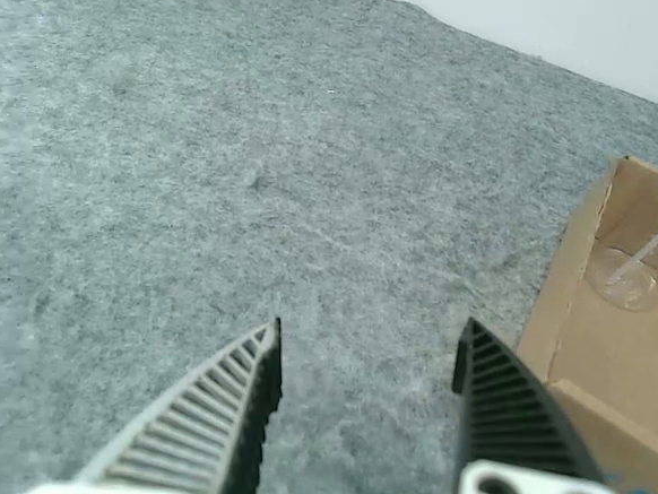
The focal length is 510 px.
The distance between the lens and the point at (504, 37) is 464 millimeters.
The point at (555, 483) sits 72 millimeters from the camera.
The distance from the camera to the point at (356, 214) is 273 millimeters.
